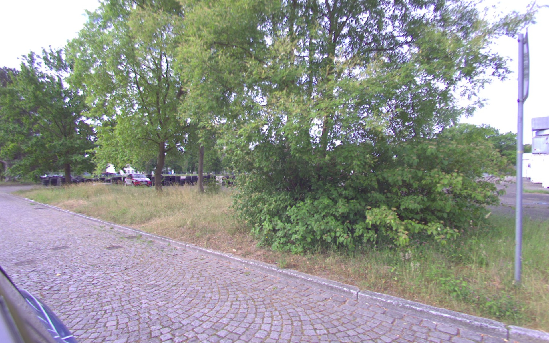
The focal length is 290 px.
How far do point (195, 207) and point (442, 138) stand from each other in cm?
750

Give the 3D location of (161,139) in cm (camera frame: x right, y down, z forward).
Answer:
(-539, -153, 1422)

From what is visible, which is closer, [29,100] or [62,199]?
[62,199]

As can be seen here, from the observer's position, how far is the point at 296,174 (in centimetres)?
599

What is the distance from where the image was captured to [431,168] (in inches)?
224

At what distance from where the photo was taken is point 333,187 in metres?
5.31

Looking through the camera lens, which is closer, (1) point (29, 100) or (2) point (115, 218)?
(2) point (115, 218)

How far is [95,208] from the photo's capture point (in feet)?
37.2

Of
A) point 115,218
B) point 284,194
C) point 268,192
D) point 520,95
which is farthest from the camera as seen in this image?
point 115,218

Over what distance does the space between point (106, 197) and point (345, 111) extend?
1461 centimetres

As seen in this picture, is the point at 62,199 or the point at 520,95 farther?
the point at 62,199

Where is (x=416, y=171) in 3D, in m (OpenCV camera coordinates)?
(2.42, 0.01, 4.71)

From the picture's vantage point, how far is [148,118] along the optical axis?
44.2ft

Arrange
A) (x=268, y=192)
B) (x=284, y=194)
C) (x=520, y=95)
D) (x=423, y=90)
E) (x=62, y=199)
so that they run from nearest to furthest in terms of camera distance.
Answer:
(x=520, y=95), (x=423, y=90), (x=284, y=194), (x=268, y=192), (x=62, y=199)

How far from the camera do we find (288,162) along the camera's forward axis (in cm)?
600

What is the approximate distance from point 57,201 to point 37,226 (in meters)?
7.36

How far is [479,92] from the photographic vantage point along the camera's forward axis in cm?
752

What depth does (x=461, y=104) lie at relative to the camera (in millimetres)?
5228

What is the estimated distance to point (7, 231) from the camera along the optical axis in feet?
26.1

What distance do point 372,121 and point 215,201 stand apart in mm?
7506

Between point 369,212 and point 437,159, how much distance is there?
1.50m

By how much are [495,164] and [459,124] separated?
1.01 meters

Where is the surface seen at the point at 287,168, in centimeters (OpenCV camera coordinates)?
(37, -4, 608)
